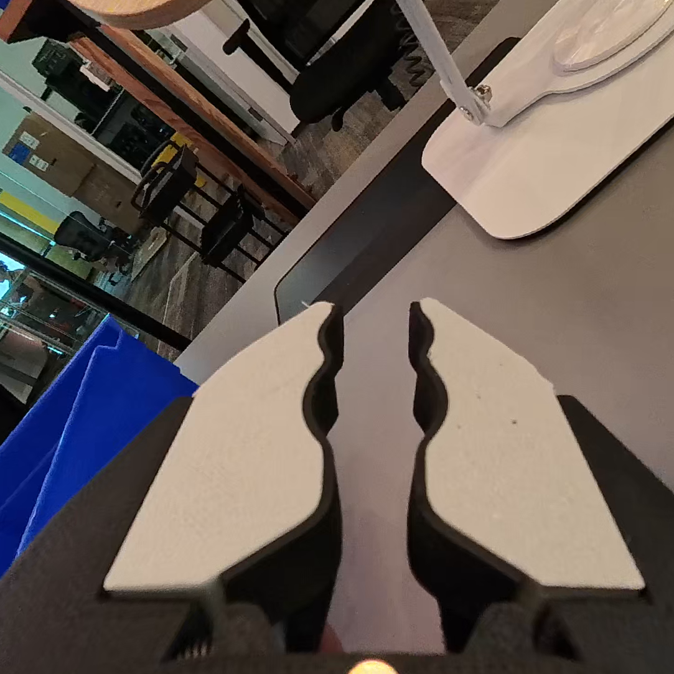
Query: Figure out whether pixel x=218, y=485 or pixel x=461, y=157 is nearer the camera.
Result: pixel x=218, y=485
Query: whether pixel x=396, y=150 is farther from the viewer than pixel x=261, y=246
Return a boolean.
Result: False
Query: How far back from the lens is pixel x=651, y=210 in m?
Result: 0.180
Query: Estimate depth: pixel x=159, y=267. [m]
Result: 4.989
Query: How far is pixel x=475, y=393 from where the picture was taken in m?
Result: 0.091
